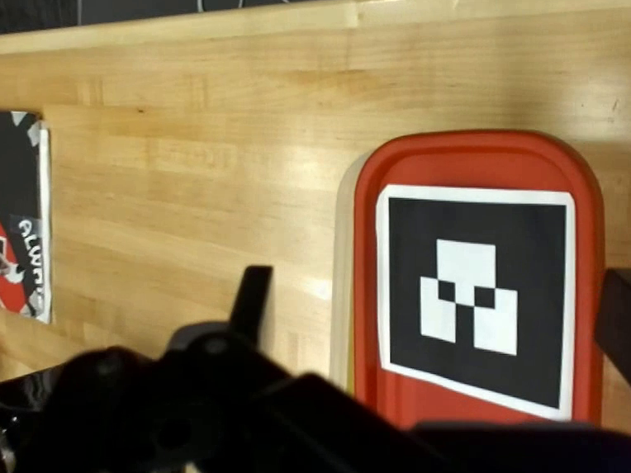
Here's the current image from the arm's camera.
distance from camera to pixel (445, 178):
27.2 cm
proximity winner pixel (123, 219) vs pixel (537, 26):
pixel (537, 26)
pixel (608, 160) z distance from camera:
30.0 cm
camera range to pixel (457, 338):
27.9 cm
